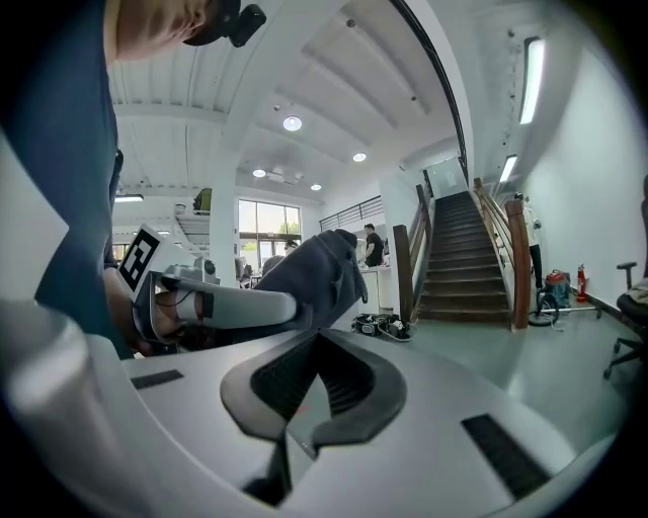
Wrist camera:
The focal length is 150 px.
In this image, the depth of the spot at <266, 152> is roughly 5.11m.
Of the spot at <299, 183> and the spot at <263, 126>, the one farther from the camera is the spot at <299, 183>.
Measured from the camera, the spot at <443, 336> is 1.24m away.
